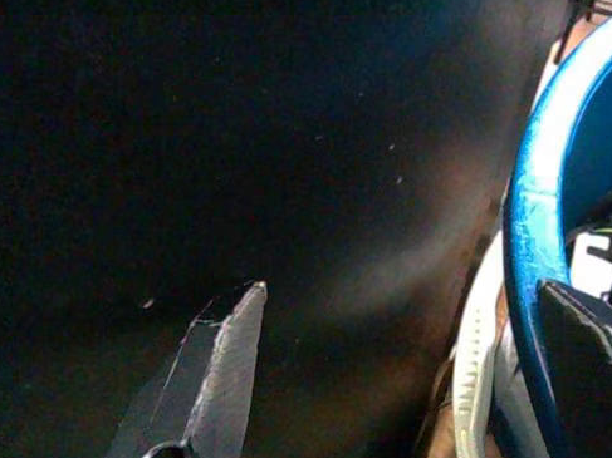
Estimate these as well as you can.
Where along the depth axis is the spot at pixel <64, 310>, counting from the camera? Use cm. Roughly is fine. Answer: 9
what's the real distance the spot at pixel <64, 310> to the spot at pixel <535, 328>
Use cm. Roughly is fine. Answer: 10
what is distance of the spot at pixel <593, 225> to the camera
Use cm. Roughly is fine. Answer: 29
